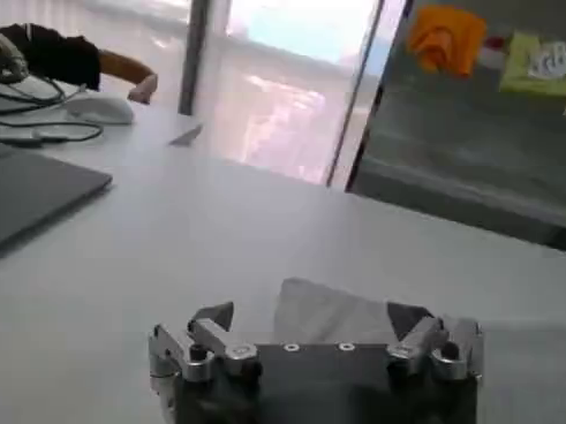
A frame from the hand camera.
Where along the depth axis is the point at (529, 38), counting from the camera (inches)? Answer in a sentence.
From the viewpoint of this photo, the point at (529, 38) is 38.6 inches away.
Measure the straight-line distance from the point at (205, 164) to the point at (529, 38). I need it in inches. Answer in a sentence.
The point at (529, 38) lies at a distance from the point at (205, 164) of about 37.5 inches.
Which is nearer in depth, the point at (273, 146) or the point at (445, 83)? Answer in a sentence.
In the depth comparison of the point at (273, 146) and the point at (445, 83), the closer one is the point at (445, 83).
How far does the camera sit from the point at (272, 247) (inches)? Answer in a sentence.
Measured from the camera, the point at (272, 247) is 15.1 inches away.
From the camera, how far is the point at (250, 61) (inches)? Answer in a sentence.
Seen from the camera, the point at (250, 61) lies at a depth of 64.6 inches.
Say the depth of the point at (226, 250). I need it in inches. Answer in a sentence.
The camera's distance to the point at (226, 250) comes out to 14.0 inches.
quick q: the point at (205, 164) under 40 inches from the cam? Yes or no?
yes
